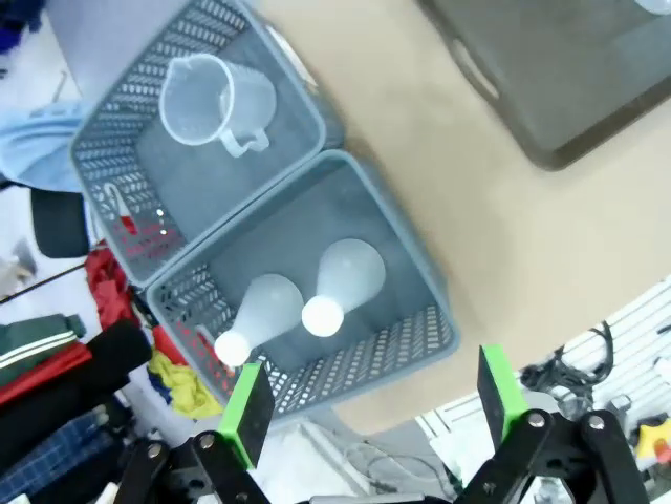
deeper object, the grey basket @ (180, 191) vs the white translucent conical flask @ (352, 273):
grey basket
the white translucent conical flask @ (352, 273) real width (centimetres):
6
